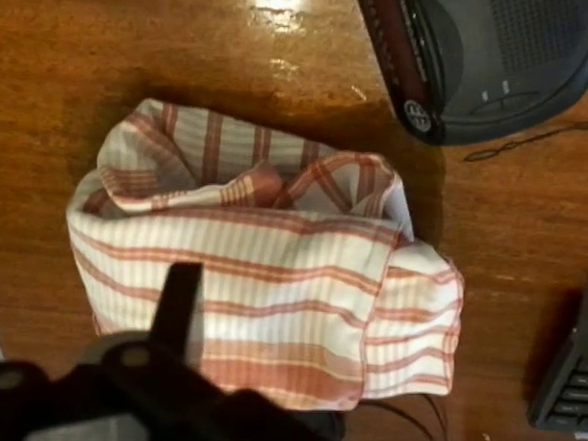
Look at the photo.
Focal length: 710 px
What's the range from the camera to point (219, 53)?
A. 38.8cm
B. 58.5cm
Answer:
A.
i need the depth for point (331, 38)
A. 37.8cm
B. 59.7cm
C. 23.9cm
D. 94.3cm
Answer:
A.
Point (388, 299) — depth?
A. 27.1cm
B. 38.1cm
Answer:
B.
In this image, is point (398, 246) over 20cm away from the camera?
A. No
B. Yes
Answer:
B.
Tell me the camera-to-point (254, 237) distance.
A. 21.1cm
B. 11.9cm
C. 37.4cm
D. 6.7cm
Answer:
C.
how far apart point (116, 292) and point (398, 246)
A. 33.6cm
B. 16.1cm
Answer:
B.
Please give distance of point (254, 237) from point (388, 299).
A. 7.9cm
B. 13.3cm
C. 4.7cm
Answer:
A.
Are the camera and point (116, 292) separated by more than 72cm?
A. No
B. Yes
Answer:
A.
